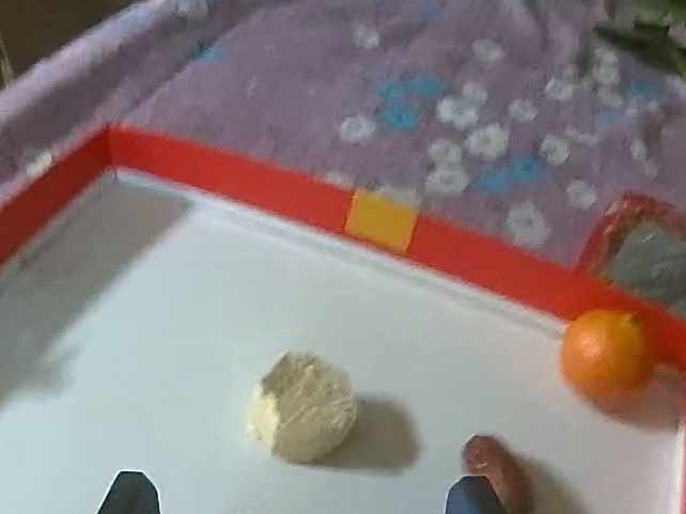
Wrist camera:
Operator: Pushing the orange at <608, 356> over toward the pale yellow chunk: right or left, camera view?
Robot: Left.
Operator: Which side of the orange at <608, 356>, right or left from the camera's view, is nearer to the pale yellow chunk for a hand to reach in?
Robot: Left.
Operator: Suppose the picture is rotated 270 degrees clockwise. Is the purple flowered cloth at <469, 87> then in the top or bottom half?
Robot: Top.
